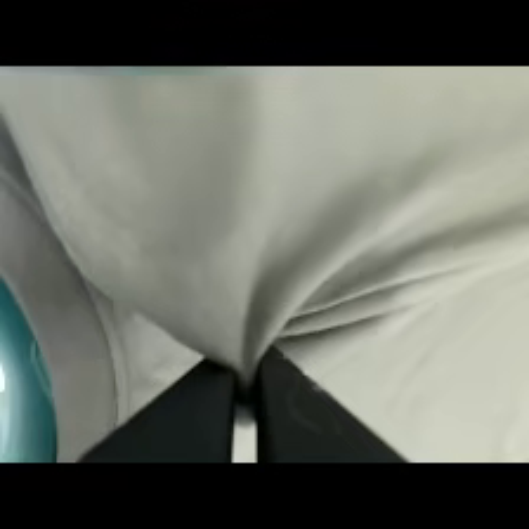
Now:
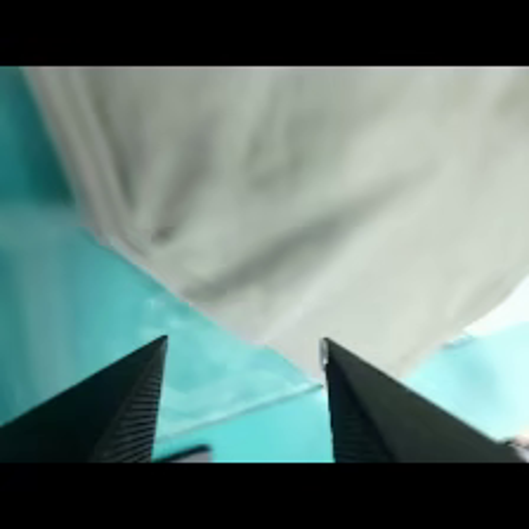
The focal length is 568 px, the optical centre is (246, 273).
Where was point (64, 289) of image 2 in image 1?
out of view
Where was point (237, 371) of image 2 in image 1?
out of view
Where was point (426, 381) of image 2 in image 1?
out of view
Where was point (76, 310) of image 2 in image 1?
out of view
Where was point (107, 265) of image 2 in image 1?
out of view
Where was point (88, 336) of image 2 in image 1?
out of view
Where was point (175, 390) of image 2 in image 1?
out of view
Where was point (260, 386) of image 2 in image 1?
out of view
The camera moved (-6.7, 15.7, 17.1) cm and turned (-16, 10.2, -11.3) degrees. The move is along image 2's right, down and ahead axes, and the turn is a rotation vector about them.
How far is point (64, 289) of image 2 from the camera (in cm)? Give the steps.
Same point in image 1: out of view, so can't triangulate
Estimated depth: about 21.8 cm
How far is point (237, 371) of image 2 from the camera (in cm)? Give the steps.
Same point in image 1: out of view, so can't triangulate
Estimated depth: about 28.9 cm
